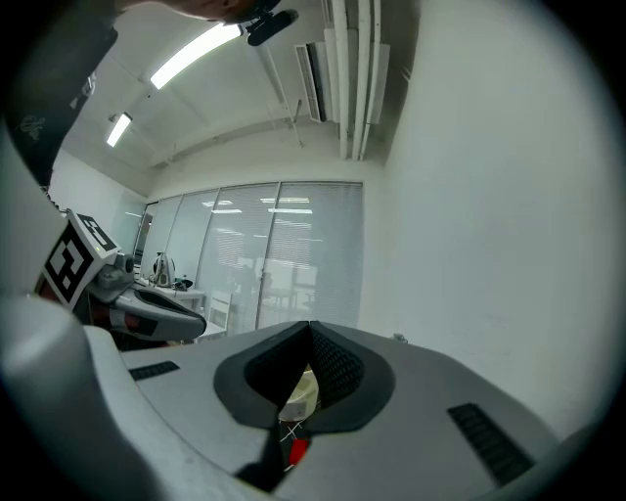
Input: In this picture, how far from the camera is the surface at (257, 180)?
A. 6.4 ft B. 1.9 ft C. 1.0 ft D. 3.5 ft
Output: A. 6.4 ft
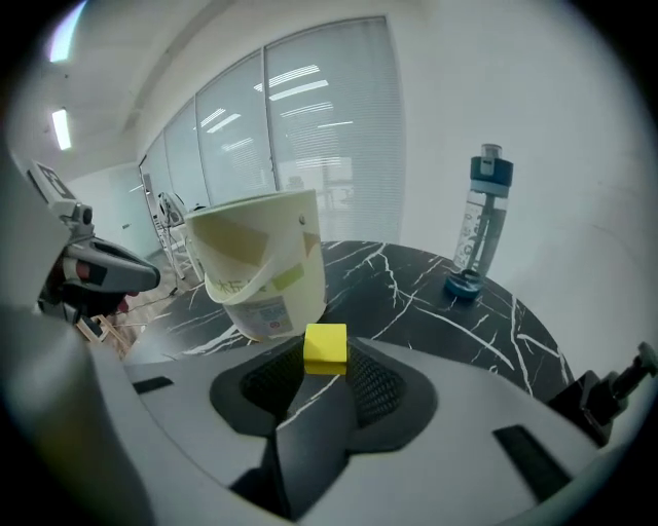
Input: In this picture, how far from the camera is the surface at (239, 187)?
A. 4.7 ft B. 8.9 ft
Output: A. 4.7 ft
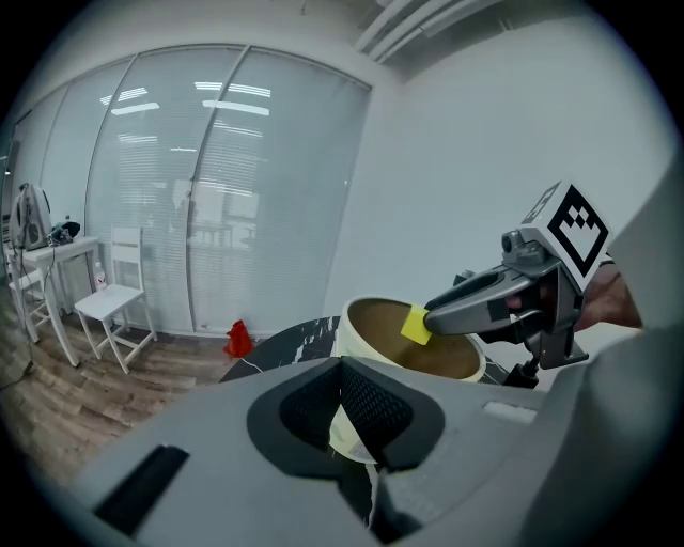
Input: In this picture, how far from the camera is the surface at (326, 232)?
A. 7.5 ft B. 4.0 ft
Output: B. 4.0 ft
